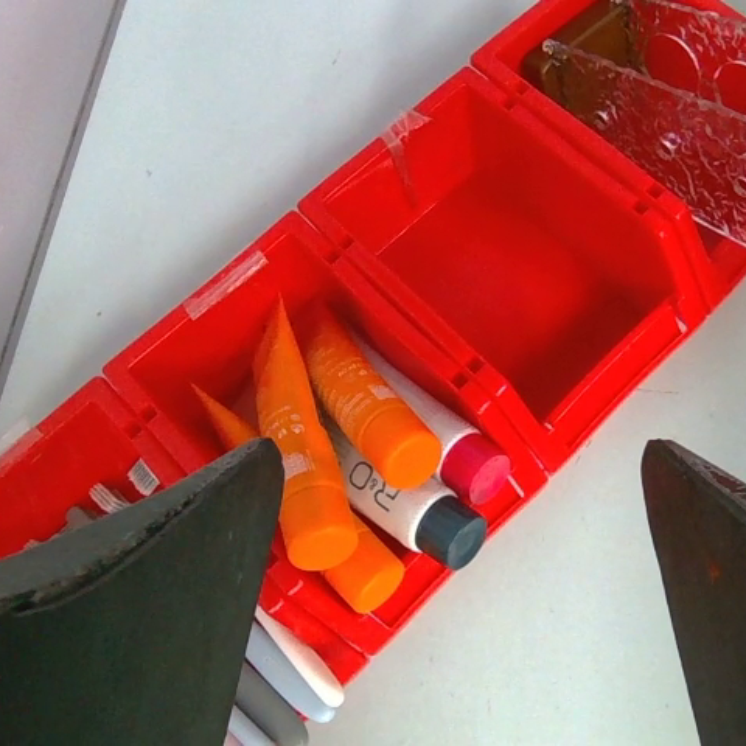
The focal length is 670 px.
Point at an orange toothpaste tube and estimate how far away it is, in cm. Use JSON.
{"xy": [390, 435], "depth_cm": 28.2}
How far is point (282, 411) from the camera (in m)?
0.300
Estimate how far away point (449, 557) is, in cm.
28.1
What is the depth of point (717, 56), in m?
0.351
